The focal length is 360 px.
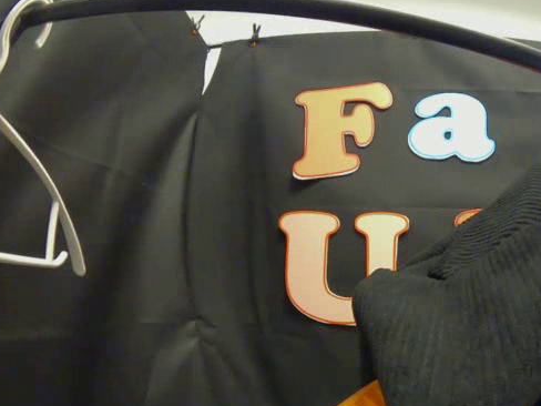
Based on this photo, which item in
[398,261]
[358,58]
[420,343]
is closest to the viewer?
[420,343]

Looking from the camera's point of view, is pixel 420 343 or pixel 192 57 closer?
pixel 420 343

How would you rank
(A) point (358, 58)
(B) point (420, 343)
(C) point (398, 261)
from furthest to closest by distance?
(A) point (358, 58) > (C) point (398, 261) > (B) point (420, 343)

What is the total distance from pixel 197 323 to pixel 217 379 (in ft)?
0.588

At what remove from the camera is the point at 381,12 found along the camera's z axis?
0.186 metres

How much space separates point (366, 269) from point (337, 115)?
50.5cm

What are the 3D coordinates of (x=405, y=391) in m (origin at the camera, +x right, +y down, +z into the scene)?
(0.031, 0.060, 0.081)

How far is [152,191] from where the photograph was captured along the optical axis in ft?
3.055

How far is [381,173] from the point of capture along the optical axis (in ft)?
2.970

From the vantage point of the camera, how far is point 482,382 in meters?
0.073

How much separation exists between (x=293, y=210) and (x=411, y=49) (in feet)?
2.329

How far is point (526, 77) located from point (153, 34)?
1.178m

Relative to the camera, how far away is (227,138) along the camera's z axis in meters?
1.089

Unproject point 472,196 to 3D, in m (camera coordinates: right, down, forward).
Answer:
(0.515, -0.018, 0.801)

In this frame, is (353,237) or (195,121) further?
(195,121)

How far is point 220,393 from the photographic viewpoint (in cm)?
84.7

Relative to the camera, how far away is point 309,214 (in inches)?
36.63

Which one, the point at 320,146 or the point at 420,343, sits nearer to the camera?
the point at 420,343

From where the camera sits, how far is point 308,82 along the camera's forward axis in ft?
3.541

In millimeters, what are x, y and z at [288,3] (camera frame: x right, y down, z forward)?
(-2, -142, 197)

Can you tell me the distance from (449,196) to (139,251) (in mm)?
816

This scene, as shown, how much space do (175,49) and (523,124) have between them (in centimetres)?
112.5

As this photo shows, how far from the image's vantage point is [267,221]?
3.246 feet
